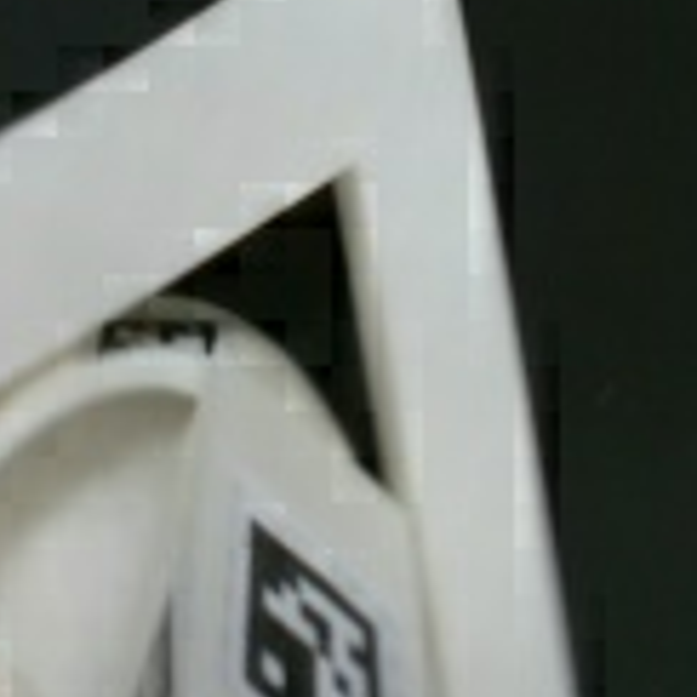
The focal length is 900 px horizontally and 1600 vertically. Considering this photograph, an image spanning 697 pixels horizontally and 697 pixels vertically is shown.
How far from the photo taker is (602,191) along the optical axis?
0.593ft

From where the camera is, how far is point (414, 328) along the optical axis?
14.7 centimetres

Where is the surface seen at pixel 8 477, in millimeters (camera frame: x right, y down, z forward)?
(-57, 12, 150)

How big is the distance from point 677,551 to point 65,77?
13.3cm

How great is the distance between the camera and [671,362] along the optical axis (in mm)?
188

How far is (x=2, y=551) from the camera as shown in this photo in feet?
0.51

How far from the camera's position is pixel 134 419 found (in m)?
0.16

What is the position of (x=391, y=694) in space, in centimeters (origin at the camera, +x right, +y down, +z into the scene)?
(0.5, 2.5, 11.8)

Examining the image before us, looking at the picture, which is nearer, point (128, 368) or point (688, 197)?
point (128, 368)

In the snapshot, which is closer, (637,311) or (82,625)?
(82,625)

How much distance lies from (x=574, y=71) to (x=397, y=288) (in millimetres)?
54

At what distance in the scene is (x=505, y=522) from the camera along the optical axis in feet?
0.50

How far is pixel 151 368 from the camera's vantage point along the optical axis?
0.458 ft

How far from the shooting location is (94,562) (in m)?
0.16

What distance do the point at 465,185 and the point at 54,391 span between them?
6.7 cm

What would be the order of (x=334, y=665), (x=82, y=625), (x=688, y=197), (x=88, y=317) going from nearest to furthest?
(x=334, y=665) → (x=88, y=317) → (x=82, y=625) → (x=688, y=197)

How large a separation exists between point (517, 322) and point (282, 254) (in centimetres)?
4.7

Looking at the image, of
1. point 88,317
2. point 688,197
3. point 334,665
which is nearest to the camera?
point 334,665

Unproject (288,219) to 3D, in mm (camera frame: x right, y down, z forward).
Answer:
(-11, -14, 169)

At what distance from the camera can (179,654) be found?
3.91 inches

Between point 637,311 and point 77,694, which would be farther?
point 637,311

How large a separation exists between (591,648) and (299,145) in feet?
0.30

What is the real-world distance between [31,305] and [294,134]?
0.04 meters
